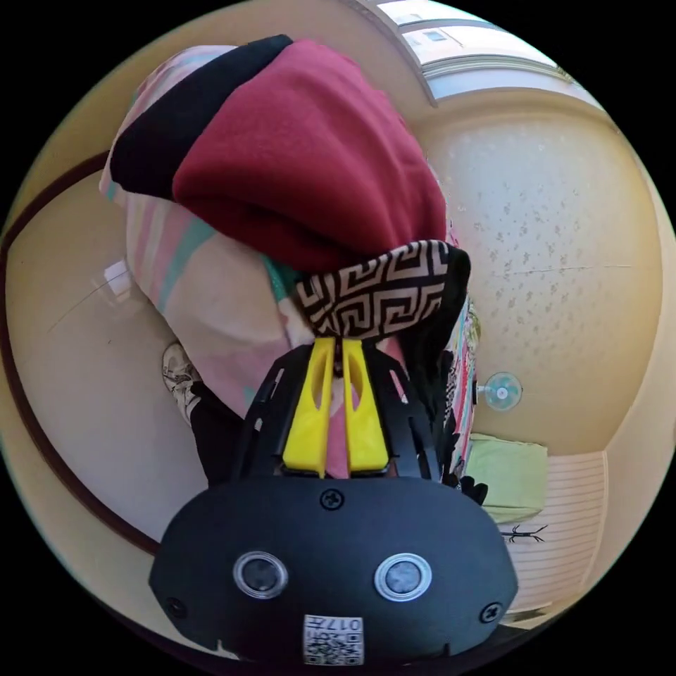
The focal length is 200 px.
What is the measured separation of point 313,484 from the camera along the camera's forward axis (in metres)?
0.049

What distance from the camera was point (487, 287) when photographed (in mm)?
1364

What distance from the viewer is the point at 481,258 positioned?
4.167 feet

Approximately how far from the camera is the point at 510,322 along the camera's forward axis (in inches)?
54.64

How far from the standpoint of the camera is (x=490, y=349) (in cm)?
162.4

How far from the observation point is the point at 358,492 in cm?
4.7

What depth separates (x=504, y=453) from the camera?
6.134 feet
